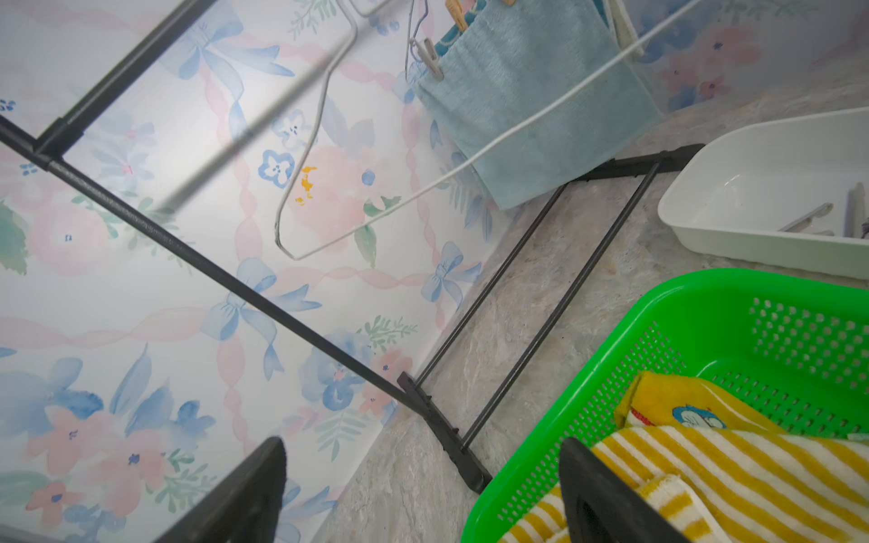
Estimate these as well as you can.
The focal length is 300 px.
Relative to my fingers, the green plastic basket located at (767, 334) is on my right.
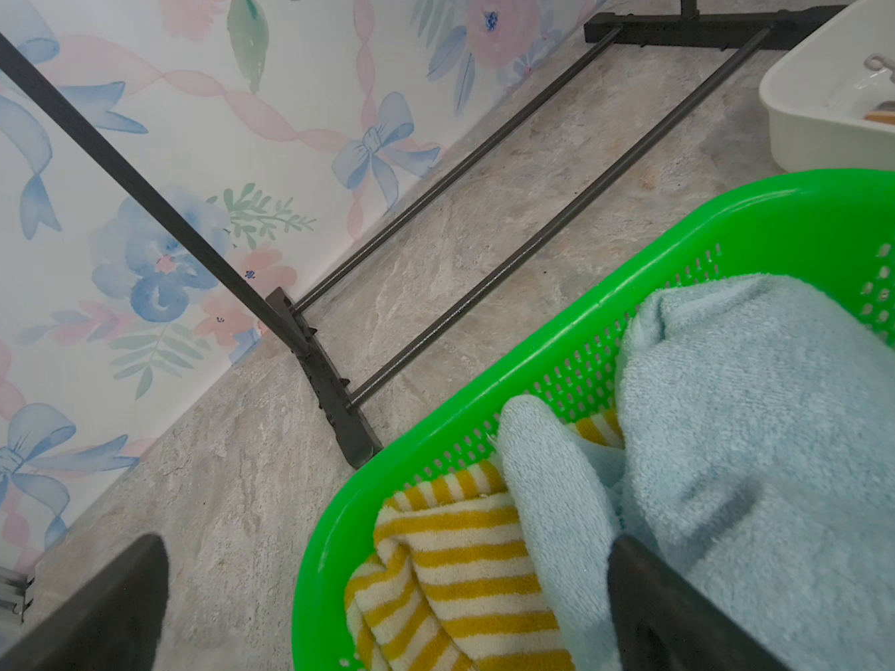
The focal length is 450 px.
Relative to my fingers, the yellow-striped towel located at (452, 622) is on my right.
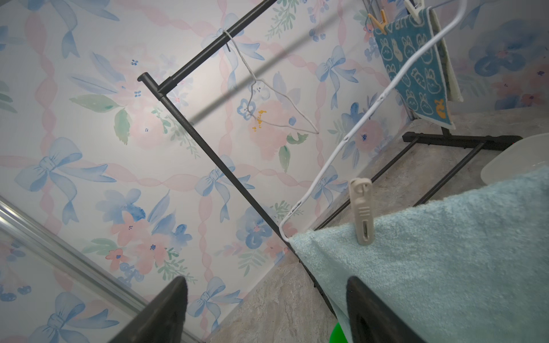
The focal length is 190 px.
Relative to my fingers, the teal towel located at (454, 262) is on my right.
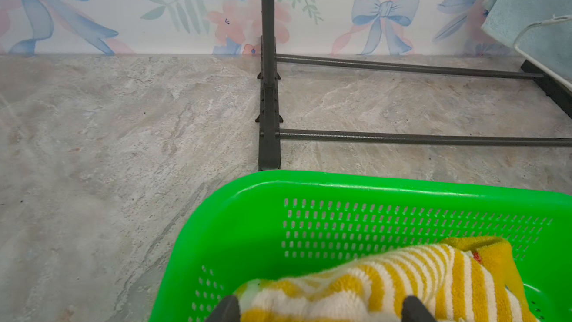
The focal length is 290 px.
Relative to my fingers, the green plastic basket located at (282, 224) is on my left.
